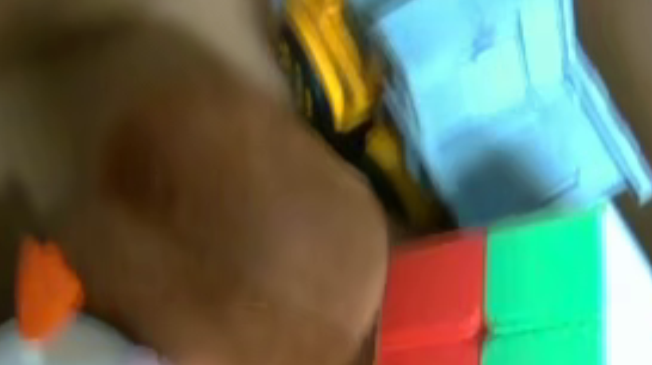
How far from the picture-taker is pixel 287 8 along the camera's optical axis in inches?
8.58

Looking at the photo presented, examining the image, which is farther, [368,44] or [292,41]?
[292,41]

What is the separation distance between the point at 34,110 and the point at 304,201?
116 millimetres

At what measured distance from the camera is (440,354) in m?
0.158

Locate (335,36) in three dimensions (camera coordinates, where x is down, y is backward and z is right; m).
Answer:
(-0.037, -0.205, 0.002)

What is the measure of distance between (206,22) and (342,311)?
0.121m

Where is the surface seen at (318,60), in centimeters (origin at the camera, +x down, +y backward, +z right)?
(-3.2, -21.4, -0.2)

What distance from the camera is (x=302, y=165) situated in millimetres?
178

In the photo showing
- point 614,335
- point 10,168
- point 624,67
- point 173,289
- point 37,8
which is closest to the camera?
point 614,335

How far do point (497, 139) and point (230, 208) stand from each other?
0.066 metres

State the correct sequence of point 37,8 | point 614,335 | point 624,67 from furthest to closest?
point 37,8 > point 624,67 > point 614,335

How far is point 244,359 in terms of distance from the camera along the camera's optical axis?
0.553 ft

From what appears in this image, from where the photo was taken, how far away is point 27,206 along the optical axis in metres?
0.240

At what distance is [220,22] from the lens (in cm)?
25.4

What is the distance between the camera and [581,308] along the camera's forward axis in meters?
0.147

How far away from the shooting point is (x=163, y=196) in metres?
0.170

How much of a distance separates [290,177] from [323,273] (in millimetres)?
23

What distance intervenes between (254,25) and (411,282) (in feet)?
0.386

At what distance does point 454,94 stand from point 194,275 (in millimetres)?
73

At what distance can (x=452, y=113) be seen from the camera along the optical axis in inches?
7.31

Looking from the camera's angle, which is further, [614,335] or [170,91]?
[170,91]

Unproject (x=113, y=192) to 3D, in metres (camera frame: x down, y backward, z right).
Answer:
(0.002, -0.173, -0.048)

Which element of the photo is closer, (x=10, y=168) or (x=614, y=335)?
(x=614, y=335)
